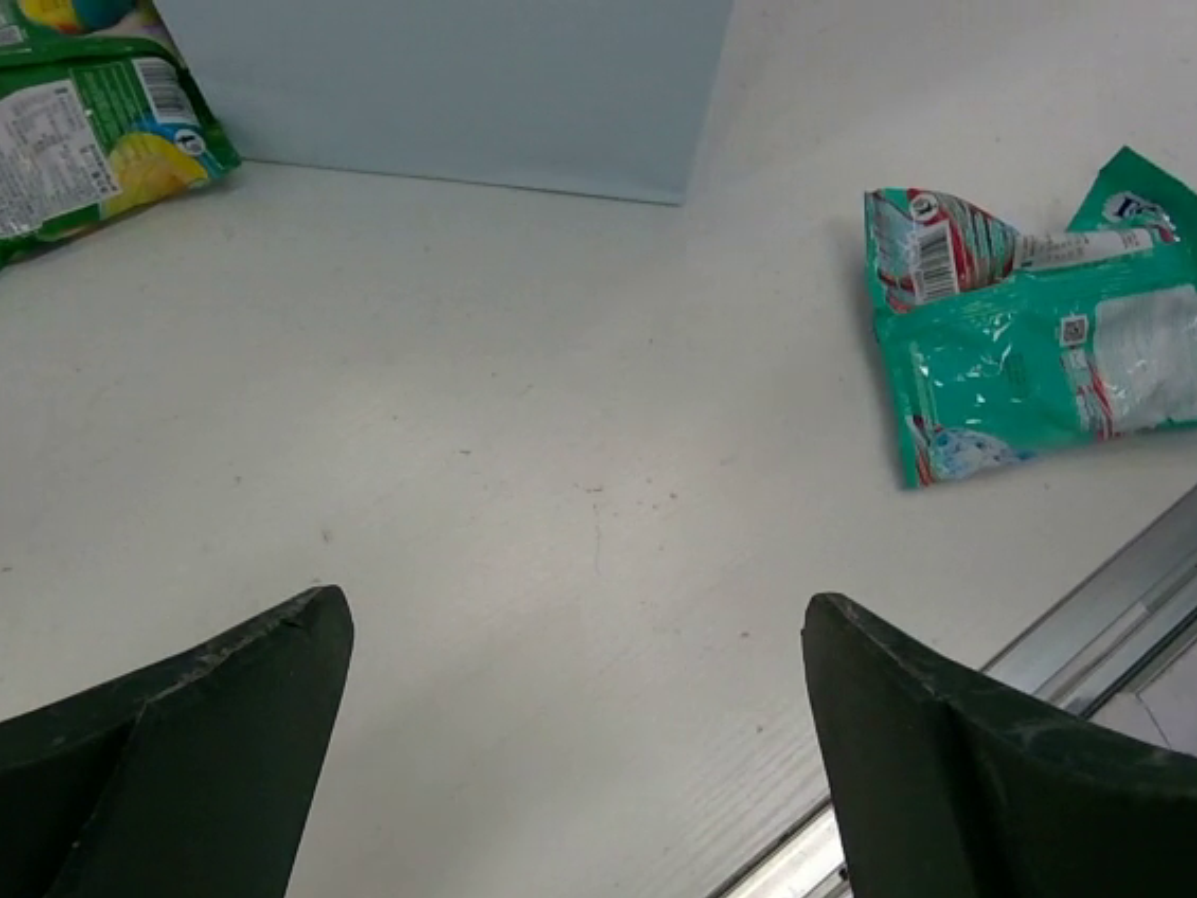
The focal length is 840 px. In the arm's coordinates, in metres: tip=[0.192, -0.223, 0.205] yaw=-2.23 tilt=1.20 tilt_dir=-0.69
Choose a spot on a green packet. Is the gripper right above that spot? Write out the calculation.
Green packet: at (1106, 329)
Going straight down, the gripper lands at: (544, 707)
Offset right in the image ≈ 0.233 m
Offset up in the image ≈ 0.158 m
Image right, in the arm's axes = (cos(yaw), sin(yaw)) = (cos(-2.23), sin(-2.23)) = (-0.612, -0.790)
Image up, in the arm's axes = (-sin(yaw), cos(yaw)) = (0.790, -0.612)
Move = offset right × image right + offset up × image up = 0.233 × (-0.612, -0.790) + 0.158 × (0.790, -0.612) = (-0.018, -0.281) m
Goal = tip + move = (0.192, -0.223) + (-0.018, -0.281) = (0.174, -0.504) m
Distance to move = √((-0.018)² + (-0.281)²) = 0.282 m
Lined up (within 0.02 m)? 0.282 ≥ 0.02, so no
